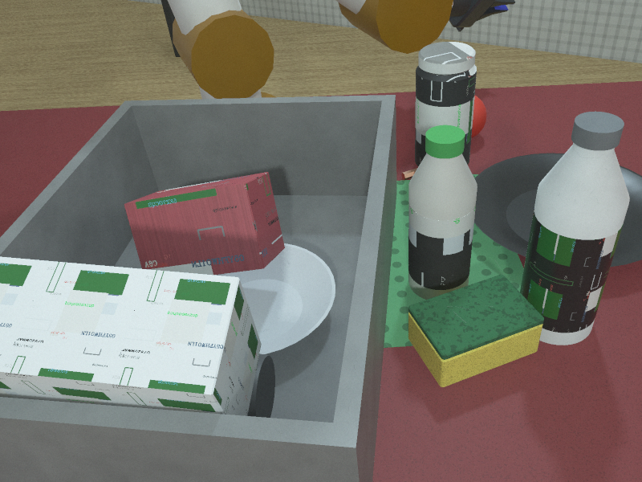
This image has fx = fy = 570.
Prompt: Of the two, the jar @ column 444, row 91 and the box @ column 208, row 226, which one is farther back?
Response: The jar.

Prompt: How far is the bottle @ column 440, row 215 from the sponge @ column 473, row 329? Report lengths in meters.
Response: About 0.093 m.

Prompt: What's the distance from my viewpoint to the sponge @ column 473, row 329? Report lengths in meters.
Response: About 0.441 m.

Prompt: The bottle @ column 440, row 215 or the point at column 118, row 205: which one is farther away from the camera?
Response: The point at column 118, row 205.

Prompt: What is the depth value of the point at column 87, row 186? Report lengths in meters.
Response: About 0.552 m.

Prompt: Compare the depth of the point at column 424, row 211 and the point at column 488, row 70; which is closer to the camera?
Response: The point at column 424, row 211.

